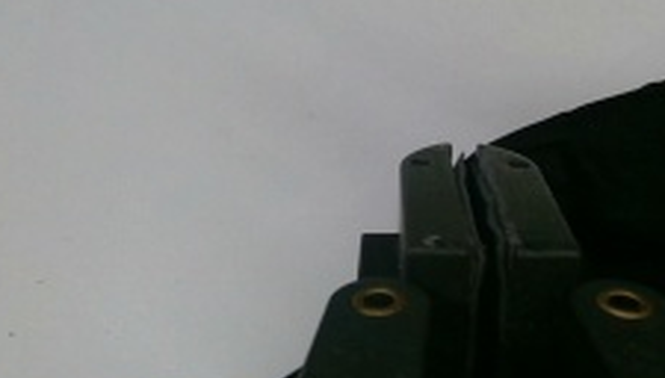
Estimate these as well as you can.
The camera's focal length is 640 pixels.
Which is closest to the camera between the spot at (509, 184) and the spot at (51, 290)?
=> spot at (509, 184)
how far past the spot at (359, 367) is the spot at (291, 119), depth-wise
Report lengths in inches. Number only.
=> 4.6
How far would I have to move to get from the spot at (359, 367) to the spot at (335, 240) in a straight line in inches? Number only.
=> 3.7
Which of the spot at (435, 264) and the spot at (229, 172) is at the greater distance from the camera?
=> spot at (229, 172)
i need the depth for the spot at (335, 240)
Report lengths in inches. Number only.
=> 6.2
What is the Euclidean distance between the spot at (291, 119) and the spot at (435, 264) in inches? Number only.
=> 4.2
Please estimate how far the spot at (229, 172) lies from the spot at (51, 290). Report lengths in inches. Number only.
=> 2.0
